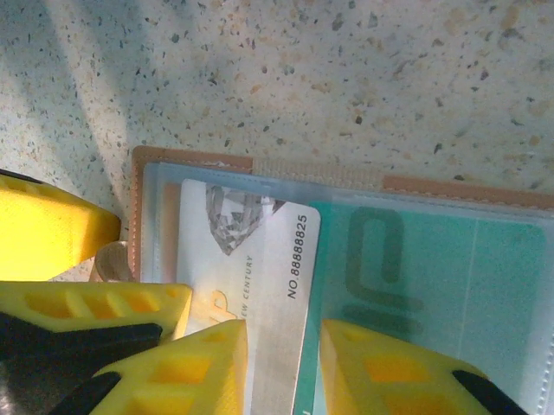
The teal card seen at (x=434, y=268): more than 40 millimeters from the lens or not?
Yes.
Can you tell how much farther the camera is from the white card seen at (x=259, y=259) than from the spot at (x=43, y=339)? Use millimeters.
38 millimeters.
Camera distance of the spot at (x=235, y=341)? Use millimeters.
76 millimeters.
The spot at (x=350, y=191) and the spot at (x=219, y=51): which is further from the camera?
The spot at (x=219, y=51).
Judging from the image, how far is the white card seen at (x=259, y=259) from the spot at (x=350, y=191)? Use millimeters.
34 millimeters.
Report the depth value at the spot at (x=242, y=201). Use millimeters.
105 millimeters.
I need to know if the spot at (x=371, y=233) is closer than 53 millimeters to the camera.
No.
